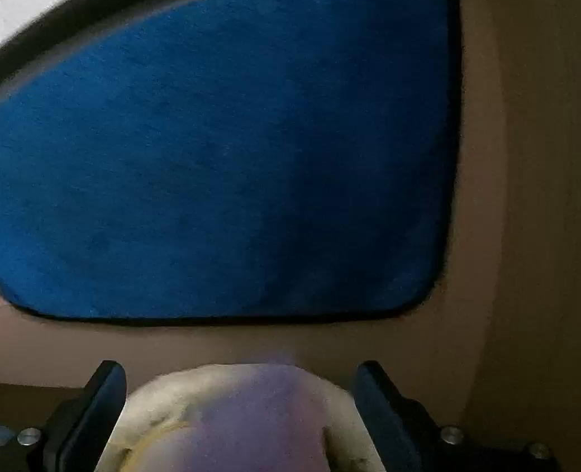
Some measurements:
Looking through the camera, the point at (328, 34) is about 15.6 cm away.
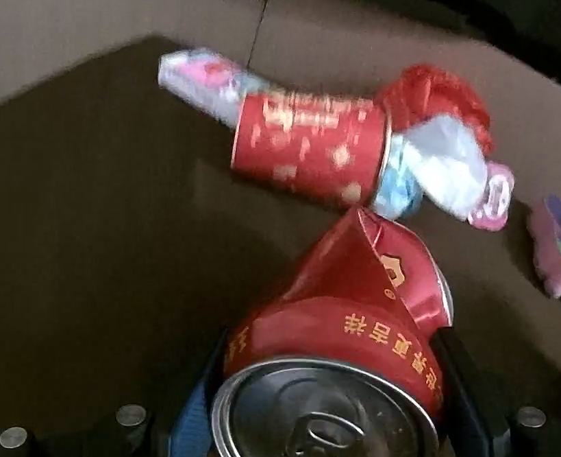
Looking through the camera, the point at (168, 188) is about 23.0 cm away.
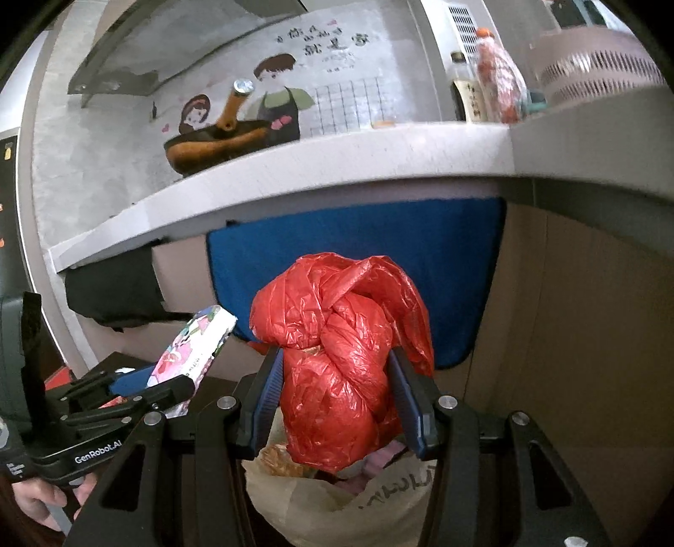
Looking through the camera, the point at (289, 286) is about 12.1 cm away.
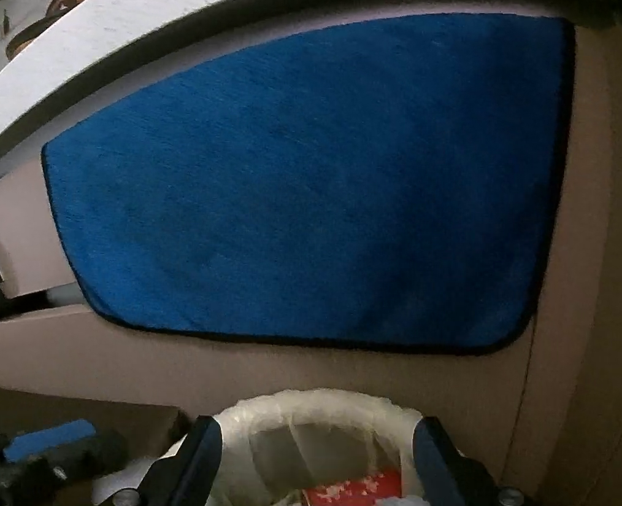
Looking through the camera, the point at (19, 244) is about 30.5 cm away.
